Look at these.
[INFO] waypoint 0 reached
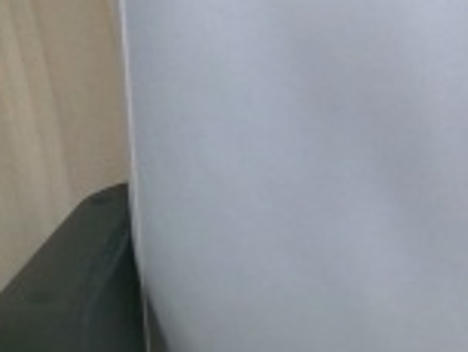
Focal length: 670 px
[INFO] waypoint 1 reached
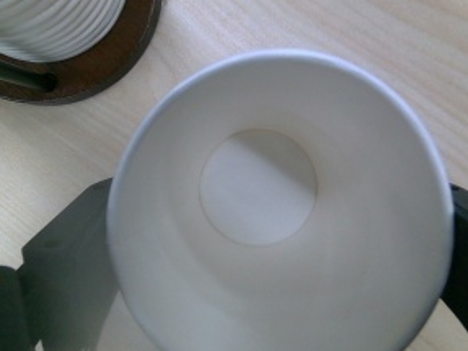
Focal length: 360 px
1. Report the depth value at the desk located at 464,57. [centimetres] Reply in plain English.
It's 16.1 centimetres away.
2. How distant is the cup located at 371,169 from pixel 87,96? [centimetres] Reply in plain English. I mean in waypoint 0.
My estimate is 13.8 centimetres.
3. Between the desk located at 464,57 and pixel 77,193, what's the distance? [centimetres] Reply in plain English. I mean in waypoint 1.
Around 19.0 centimetres.
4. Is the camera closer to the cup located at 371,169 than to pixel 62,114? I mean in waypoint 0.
yes
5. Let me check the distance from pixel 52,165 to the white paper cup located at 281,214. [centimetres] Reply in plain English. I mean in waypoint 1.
~10.9 centimetres
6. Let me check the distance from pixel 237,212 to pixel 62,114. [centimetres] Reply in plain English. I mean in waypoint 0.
About 13.1 centimetres.
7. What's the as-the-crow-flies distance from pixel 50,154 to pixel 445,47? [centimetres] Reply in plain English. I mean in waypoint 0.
The distance is about 13.9 centimetres.
